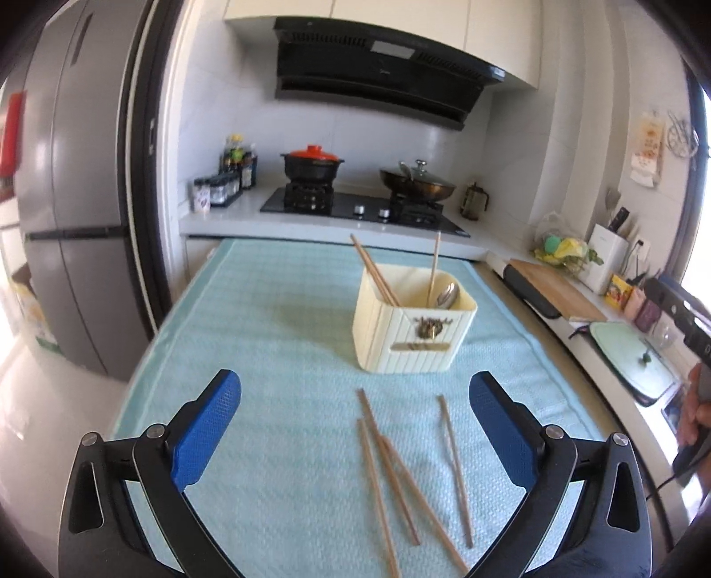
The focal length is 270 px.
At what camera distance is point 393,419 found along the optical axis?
33.6 centimetres

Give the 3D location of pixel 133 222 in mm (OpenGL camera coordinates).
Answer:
(-646, 211, -597)

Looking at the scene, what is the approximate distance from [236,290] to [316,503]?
1.427 feet

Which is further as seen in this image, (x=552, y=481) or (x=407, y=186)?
(x=407, y=186)

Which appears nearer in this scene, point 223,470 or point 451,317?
point 223,470

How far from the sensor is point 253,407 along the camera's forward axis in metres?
0.317

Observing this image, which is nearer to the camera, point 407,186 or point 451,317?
point 451,317

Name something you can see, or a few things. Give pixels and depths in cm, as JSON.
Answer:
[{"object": "teal cloth", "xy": [276, 356], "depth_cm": 40.1}, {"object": "wok", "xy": [418, 185], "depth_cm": 90.1}, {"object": "cutting board", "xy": [558, 291], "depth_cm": 60.8}, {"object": "red-lidded pot", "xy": [313, 165], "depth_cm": 88.3}, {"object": "cream utensil holder", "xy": [413, 329], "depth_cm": 36.1}, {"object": "hob", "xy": [360, 209], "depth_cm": 88.8}]

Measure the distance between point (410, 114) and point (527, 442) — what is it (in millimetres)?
1297

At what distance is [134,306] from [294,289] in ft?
2.228

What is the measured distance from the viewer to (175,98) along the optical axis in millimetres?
467

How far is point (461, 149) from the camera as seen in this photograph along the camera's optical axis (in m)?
1.194

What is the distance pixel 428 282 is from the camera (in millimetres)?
466

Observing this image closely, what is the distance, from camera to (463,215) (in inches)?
50.16

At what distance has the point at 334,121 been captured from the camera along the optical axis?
1084mm

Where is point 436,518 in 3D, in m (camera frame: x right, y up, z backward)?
(0.089, -0.240, -0.212)

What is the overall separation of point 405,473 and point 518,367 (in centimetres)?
33.2

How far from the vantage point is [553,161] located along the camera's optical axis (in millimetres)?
779
